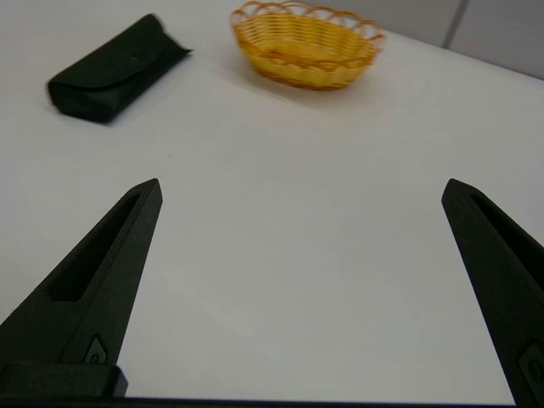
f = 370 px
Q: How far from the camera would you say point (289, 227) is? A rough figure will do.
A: 30 centimetres.
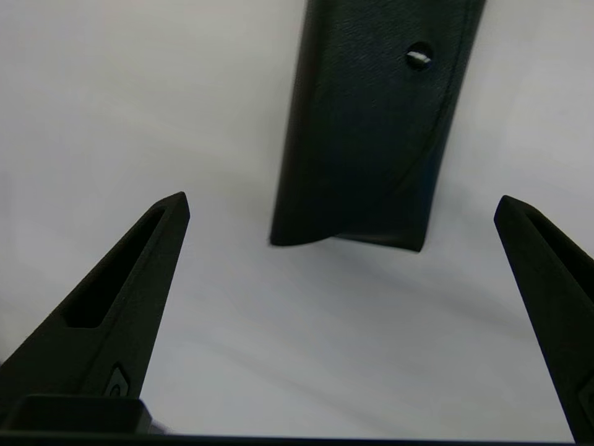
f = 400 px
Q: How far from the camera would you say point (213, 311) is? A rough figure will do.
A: 26 centimetres.
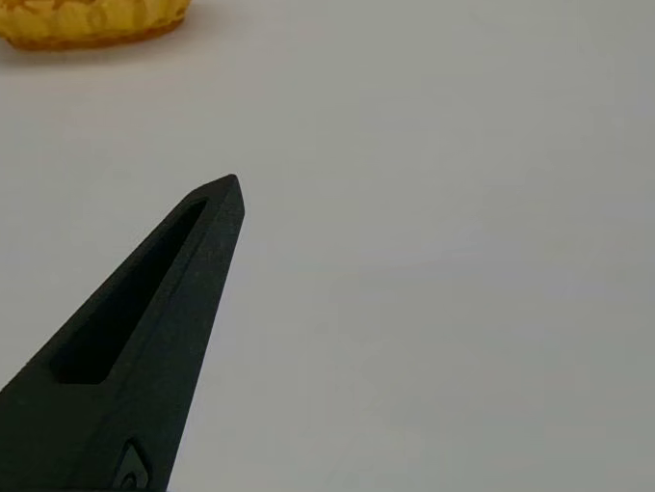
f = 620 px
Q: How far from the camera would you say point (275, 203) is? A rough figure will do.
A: 29 centimetres.
